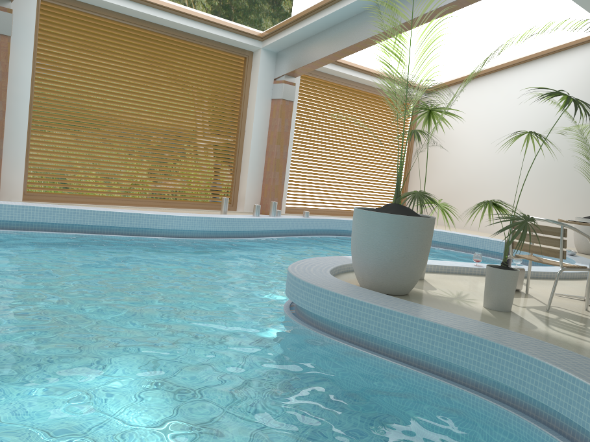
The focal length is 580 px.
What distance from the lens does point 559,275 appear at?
463 cm

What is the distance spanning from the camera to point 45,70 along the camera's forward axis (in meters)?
8.51

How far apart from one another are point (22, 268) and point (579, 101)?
15.7 feet

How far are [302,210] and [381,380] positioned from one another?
352 inches

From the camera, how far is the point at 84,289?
15.3 feet

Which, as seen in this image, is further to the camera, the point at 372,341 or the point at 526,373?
the point at 372,341

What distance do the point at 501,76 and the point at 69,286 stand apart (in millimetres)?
11055

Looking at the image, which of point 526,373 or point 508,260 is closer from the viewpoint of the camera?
point 526,373

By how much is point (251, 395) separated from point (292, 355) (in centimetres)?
73

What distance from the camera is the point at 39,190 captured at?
55.2ft

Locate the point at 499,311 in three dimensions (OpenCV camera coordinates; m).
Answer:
(1.56, 0.69, 4.39)

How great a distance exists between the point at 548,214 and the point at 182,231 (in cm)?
783

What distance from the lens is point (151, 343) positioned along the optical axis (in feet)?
11.5

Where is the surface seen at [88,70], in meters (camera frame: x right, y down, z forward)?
(-3.21, -2.35, 8.96)

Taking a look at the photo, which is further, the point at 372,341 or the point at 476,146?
the point at 476,146

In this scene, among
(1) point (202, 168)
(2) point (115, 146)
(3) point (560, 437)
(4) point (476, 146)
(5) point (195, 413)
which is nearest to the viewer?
(5) point (195, 413)

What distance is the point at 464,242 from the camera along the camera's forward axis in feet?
35.2

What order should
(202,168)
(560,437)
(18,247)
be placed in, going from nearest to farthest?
(560,437), (18,247), (202,168)

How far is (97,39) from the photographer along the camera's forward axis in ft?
29.4

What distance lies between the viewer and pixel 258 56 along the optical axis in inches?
418

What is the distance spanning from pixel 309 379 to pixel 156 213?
5.34 meters

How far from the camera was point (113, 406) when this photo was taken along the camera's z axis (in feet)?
8.46

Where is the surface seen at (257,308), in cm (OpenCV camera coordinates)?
(-31, 71, 468)
